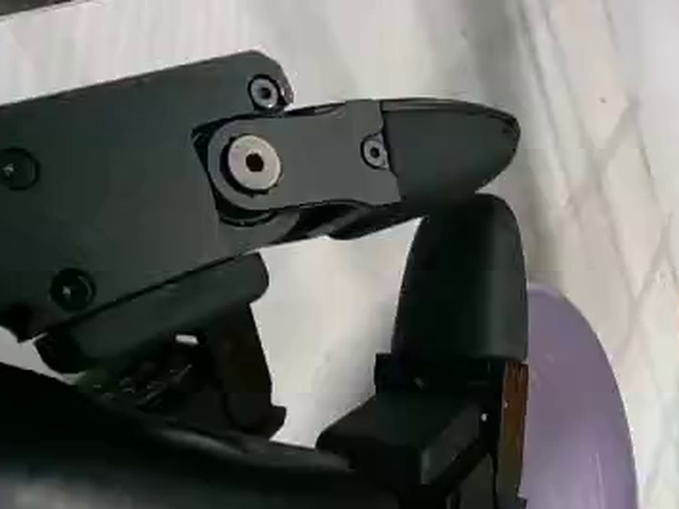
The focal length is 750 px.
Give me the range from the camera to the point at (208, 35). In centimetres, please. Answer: 22.9 centimetres
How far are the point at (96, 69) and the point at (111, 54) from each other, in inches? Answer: 0.3 inches
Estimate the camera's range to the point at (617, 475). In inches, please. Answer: 13.5 inches
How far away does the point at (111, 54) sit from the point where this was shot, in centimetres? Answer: 20.4 centimetres
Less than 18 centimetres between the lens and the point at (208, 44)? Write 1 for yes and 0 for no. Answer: 0
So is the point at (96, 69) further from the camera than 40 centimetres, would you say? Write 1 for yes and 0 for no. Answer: 0
